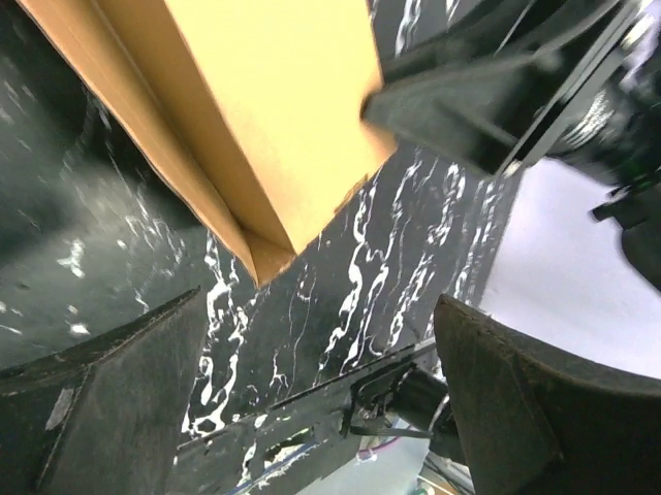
Input: Left/right offset of the cardboard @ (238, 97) with respect to the end effector?
Output: 0.029m left.
Input: Tell me the along-axis distance from the gripper's tips to the cardboard.
Output: Around 0.054m.
